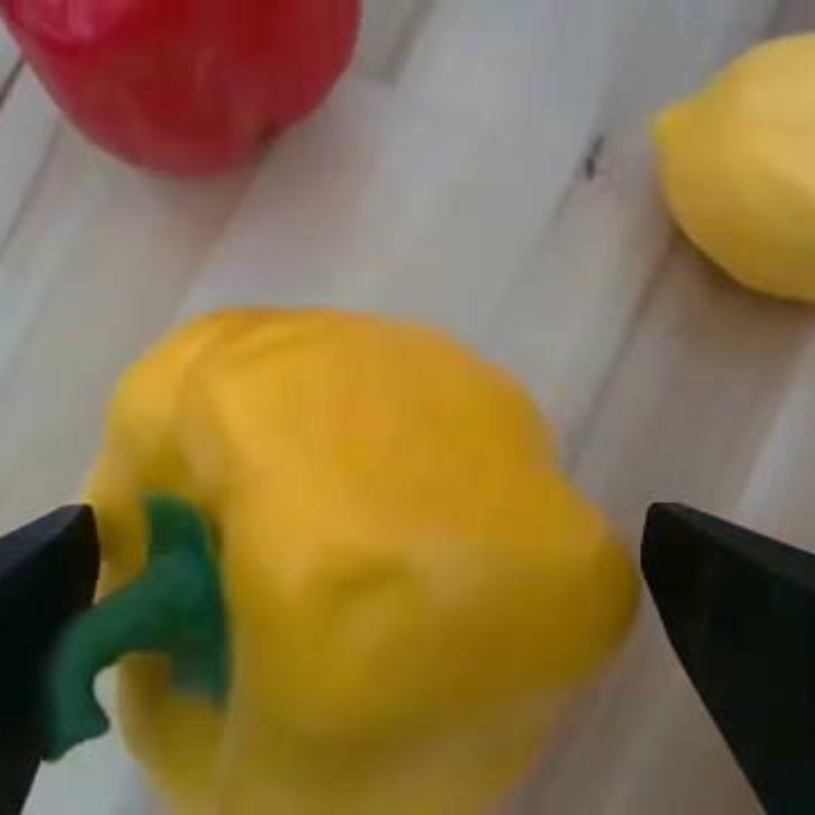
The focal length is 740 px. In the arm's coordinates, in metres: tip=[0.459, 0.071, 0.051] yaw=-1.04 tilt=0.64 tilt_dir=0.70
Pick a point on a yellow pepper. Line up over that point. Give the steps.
Yellow pepper: pixel (342, 564)
Going straight down, the gripper lands at: (371, 542)
Offset right in the picture ≈ -0.002 m
Offset up in the picture ≈ -0.006 m
Picture right, in the arm's axes = (cos(yaw), sin(yaw)) = (cos(-1.04), sin(-1.04)) = (0.506, -0.862)
Picture up, in the arm's axes = (-sin(yaw), cos(yaw)) = (0.862, 0.506)
Move = offset right × picture right + offset up × picture up = -0.002 × (0.506, -0.862) + (-0.006) × (0.862, 0.506) = (-0.006, -0.001) m
Target = tip + move = (0.459, 0.071) + (-0.006, -0.001) = (0.453, 0.070) m
Distance to move = √((-0.006)² + (-0.001)²) = 0.006 m
Already lined up (within 0.02 m)? 0.006 < 0.02, so yes
